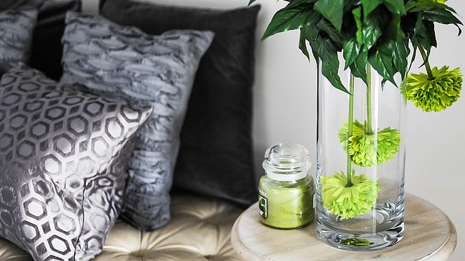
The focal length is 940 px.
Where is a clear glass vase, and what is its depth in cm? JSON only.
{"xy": [360, 163], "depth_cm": 134.0}
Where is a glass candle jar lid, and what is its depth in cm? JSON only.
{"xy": [286, 162], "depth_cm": 146.1}
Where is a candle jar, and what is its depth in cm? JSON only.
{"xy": [286, 187], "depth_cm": 145.0}
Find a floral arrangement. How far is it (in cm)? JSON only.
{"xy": [370, 33], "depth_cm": 127.6}
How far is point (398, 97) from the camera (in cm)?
136.2
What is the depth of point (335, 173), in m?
1.373
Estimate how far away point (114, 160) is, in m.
1.586
